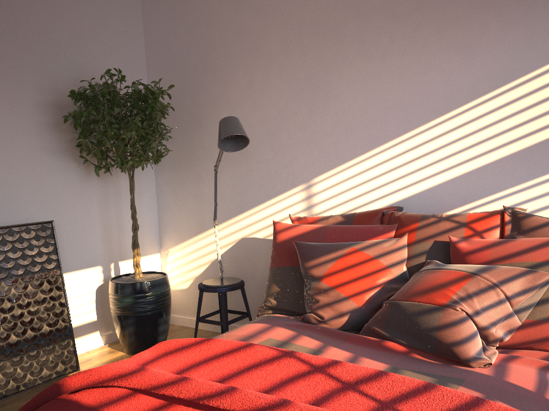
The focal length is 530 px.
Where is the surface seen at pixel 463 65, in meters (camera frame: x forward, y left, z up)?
(2.97, -1.06, 0.78)

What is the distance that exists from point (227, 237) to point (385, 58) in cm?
175

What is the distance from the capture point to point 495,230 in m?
2.68

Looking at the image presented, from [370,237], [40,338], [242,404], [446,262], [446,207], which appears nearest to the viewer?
[242,404]

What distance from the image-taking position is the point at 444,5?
3009 mm

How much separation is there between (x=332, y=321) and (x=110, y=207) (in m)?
2.30

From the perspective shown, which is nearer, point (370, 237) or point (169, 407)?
point (169, 407)

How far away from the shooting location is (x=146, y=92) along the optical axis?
394cm

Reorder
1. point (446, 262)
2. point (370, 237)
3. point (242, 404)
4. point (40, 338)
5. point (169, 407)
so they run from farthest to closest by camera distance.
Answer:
1. point (40, 338)
2. point (370, 237)
3. point (446, 262)
4. point (169, 407)
5. point (242, 404)

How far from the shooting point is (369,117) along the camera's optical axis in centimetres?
332

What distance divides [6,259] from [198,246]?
56.8 inches

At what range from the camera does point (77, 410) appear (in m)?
1.74

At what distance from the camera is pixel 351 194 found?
11.3 feet

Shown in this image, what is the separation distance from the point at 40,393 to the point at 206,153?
2410 millimetres

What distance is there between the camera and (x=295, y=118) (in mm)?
3633

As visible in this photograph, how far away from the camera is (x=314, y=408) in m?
1.38

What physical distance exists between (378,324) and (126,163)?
6.93 feet

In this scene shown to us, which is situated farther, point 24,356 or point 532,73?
point 24,356

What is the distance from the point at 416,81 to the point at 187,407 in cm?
231

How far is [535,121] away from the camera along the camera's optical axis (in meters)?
2.79

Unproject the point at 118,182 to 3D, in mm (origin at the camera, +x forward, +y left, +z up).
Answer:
(4165, 1220, 182)

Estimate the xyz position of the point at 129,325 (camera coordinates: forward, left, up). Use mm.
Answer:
(3671, 1013, -841)

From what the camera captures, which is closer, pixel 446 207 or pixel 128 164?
pixel 446 207
